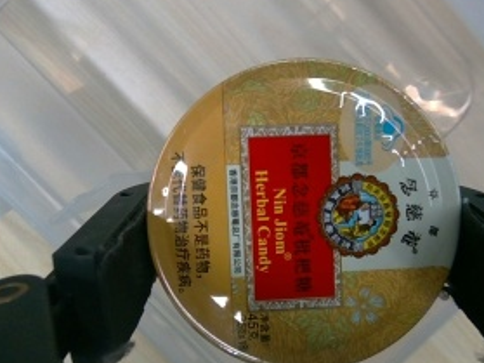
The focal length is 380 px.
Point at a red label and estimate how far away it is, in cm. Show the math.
Location: (288, 164)
Opposite edges: (289, 135), (294, 298)
Span in the image = sqrt((294 - 289)^2 + (298 - 135)^2) = 163 px
Actual span ≈ 3.4 cm
Distance = focal length * actual span / span in the image = 380 * 3.4 / 163 = 7.9 cm
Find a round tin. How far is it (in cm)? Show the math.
Location: (304, 195)
Opposite edges: (150, 215), (458, 215)
Span in the image = 458 - 150 = 308 px
Actual span ≈ 6.6 cm
Distance = focal length * actual span / span in the image = 380 * 6.6 / 308 = 8.1 cm
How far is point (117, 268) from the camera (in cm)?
6.9
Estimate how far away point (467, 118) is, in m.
0.21
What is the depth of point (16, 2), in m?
0.20
